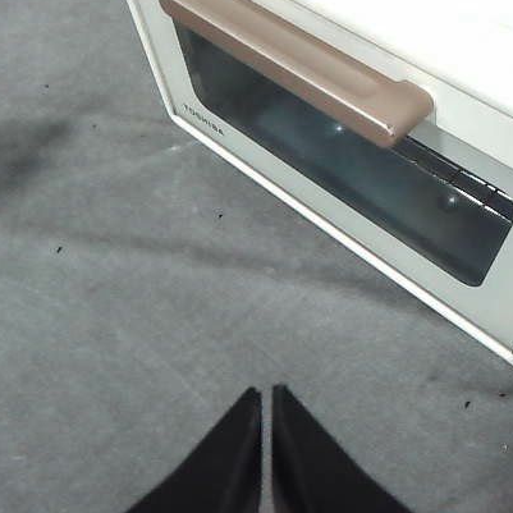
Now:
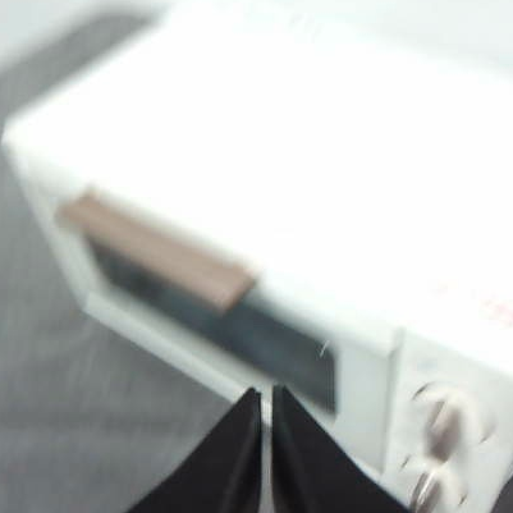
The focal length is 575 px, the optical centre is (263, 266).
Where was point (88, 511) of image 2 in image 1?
[178, 340]
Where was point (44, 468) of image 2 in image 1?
[131, 291]
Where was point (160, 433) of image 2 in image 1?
[255, 269]
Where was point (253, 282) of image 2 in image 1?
[431, 107]
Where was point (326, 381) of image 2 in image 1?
[485, 241]
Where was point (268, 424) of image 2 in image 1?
[381, 276]
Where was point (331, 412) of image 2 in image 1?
[474, 281]
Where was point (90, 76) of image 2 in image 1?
out of view
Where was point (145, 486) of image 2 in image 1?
[238, 323]
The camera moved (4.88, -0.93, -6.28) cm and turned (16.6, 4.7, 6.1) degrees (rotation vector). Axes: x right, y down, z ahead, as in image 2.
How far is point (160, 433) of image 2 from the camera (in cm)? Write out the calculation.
Match in image 1: (255, 269)
Lens distortion: small
Corrected for the turn = (255, 269) rotated by (-16.6, -4.7, -6.1) degrees = (216, 444)
Shift in x = 216 − 160 = 56 px
Pixels from centre = 216 − 263 = -47 px
Depth = (focal length × move right − pixels from centre × move ahead) / shift = (575 × 4.88 − (-47) × (-6.28)) / 56 = (2806 − 295.16) / 56 = 2510.84 / 56 = 44.8 cm
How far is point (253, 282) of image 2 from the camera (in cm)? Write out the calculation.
Match in image 1: (431, 107)
Lens distortion: small
Corrected for the turn = (431, 107) rotated by (-16.6, -4.7, -6.1) degrees = (367, 265)
Shift in x = 367 − 253 = 114 px
Pixels from centre = 367 − 263 = 104 px
Depth = (focal length × move right − pixels from centre × move ahead) / shift = (575 × 4.88 − 104 × (-6.28)) / 114 = (2806 − (-653.12)) / 114 = 3459.12 / 114 = 30.3 cm
